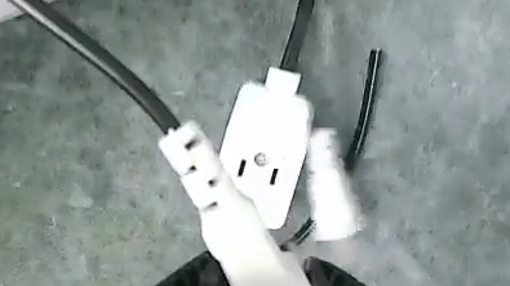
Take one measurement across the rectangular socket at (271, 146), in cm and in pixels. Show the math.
Physical size ~ 2.9 cm
Edge pixels: (225, 133), (303, 156)
Size in pixels = sqrt((303 - 225)**2 + (156 - 133)**2) = 81 px
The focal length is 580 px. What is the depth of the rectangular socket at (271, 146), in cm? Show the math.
Depth = focal length * physical size / size in pixels = 580 * 2.9 / 81 = 20.8 cm
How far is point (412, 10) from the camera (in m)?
0.217
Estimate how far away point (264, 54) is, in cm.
21.7
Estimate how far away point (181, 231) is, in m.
0.232
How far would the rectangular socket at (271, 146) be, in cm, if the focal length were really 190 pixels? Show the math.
Depth = focal length * physical size / size in pixels = 190 * 2.9 / 81 = 6.8 cm
